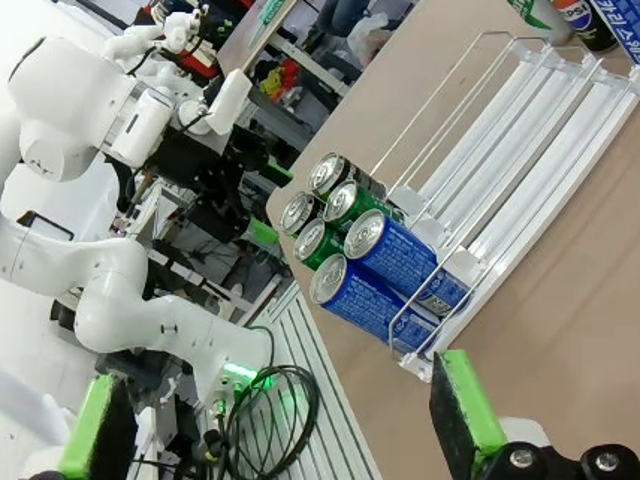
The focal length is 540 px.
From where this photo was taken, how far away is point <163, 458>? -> 113.4 centimetres
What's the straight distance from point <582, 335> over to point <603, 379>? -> 4.7 centimetres
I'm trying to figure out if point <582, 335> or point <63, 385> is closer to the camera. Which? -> Point <582, 335>
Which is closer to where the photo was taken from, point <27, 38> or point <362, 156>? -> Point <362, 156>
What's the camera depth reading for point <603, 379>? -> 37.5 centimetres
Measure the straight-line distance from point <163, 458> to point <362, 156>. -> 79.8 centimetres
